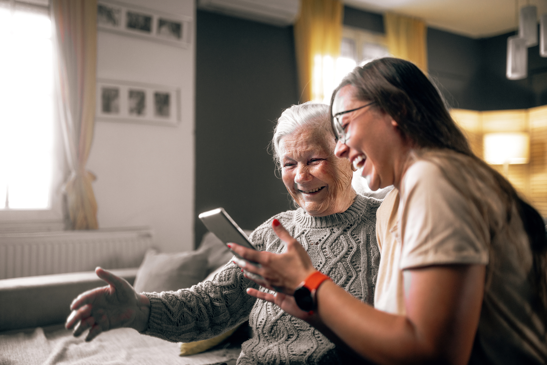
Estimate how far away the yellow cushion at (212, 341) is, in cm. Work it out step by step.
Opposite edges: (179, 346), (237, 328)
Real size ~ 26.9 cm
Size in pixels = sqrt((237 - 179)**2 + (346 - 328)**2) = 61 px
Focal length ~ 400 px
Depth = focal length * real size / size in pixels = 400 * 26.9 / 61 = 176.4 cm
